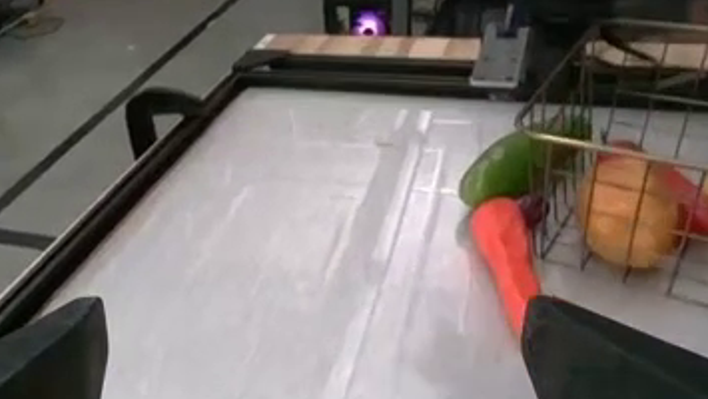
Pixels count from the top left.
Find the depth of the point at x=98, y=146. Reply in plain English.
From the viewpoint of this photo, the point at x=98, y=146 is 229.8 centimeters away.
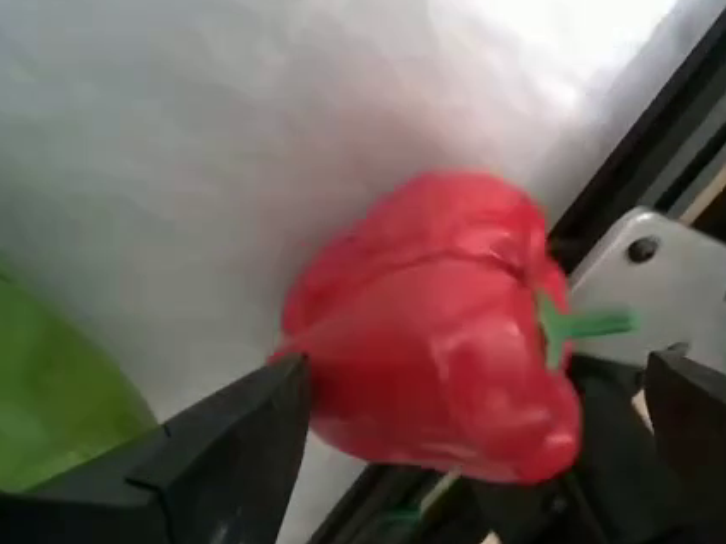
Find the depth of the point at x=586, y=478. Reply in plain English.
From the viewpoint of this photo, the point at x=586, y=478 is 14.6 centimeters away.
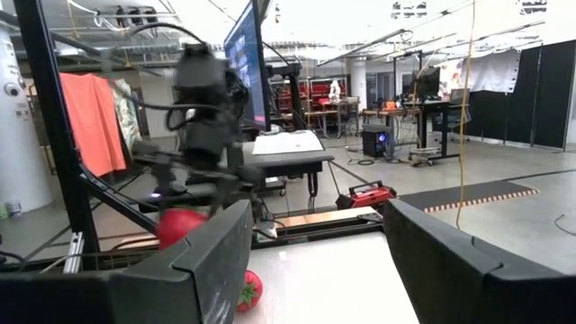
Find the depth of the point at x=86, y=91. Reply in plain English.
From the viewpoint of this photo, the point at x=86, y=91 is 353.9 centimeters away.
